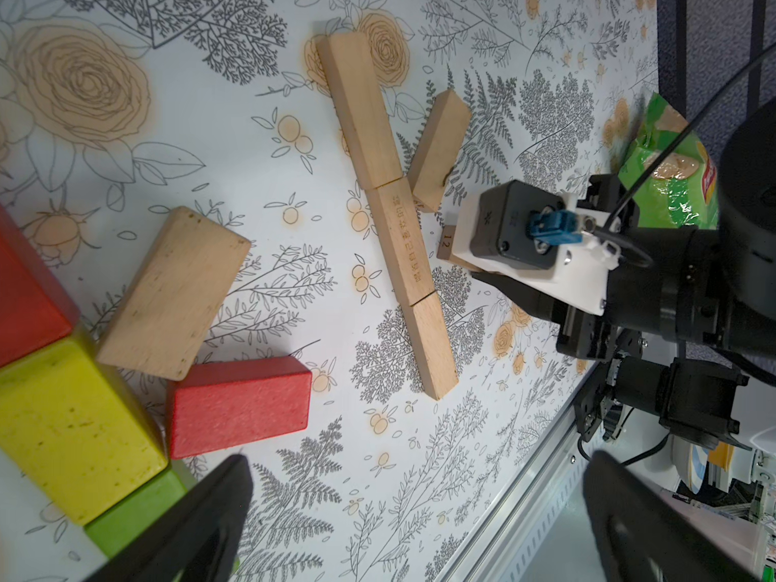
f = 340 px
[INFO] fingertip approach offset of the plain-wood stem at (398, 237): 0.139 meters.
